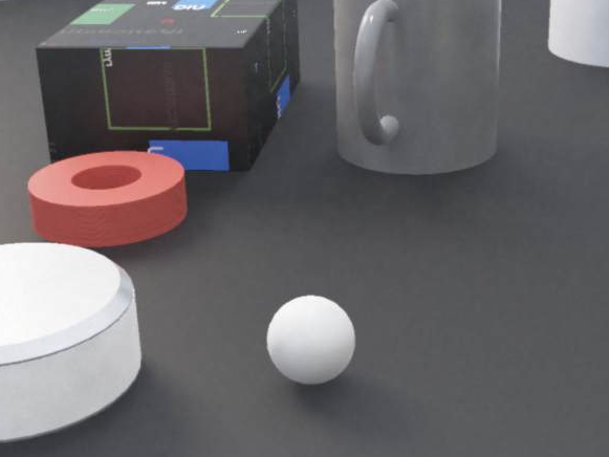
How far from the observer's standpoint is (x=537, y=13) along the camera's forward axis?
2.834 ft

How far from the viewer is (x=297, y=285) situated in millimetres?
445

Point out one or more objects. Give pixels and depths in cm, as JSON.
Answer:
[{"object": "can", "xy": [6, 344], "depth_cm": 33.6}, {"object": "box", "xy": [174, 71], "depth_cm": 55.1}, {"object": "mug", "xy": [417, 55], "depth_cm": 53.1}]

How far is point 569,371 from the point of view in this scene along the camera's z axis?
14.87 inches

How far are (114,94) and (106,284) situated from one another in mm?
209

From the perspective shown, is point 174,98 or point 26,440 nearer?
point 26,440

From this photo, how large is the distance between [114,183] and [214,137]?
0.06m

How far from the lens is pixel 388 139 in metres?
0.54

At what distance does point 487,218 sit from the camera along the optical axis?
500 mm

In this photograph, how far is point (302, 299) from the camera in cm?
37.0

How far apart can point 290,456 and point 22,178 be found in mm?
285

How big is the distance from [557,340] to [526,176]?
0.16 meters

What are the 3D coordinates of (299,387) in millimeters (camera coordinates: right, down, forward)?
(-2, 53, 374)

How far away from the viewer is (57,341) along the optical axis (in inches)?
13.40

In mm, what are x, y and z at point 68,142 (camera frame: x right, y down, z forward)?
(-120, -44, 574)

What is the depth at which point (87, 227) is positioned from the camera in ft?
1.59
